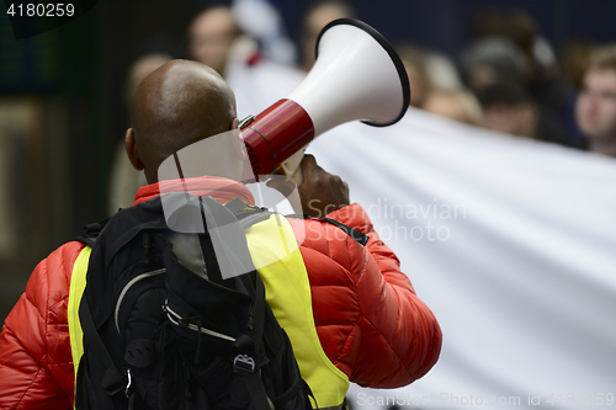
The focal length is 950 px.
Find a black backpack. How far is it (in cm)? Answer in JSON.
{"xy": [179, 321], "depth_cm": 137.5}
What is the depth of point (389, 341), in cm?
154.5
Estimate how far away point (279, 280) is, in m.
1.486
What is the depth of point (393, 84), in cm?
188.0
